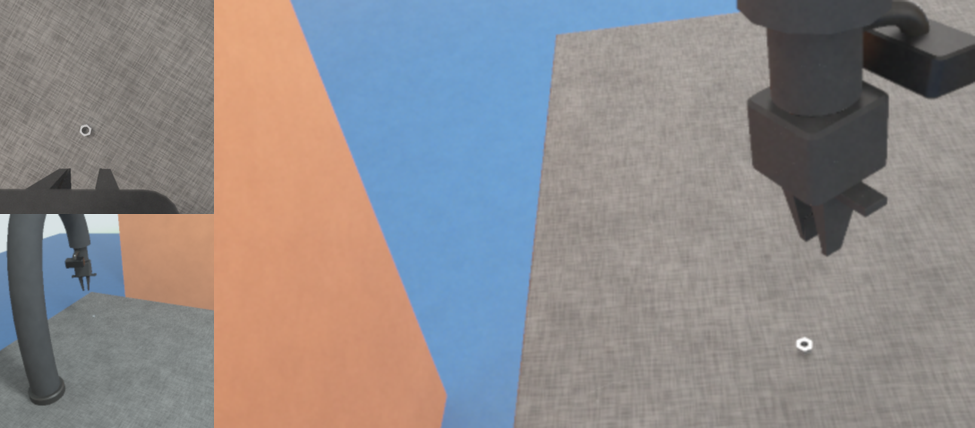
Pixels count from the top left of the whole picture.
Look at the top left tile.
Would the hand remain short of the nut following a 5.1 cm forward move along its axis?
Yep.
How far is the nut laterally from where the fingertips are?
Left: 1.7 cm.
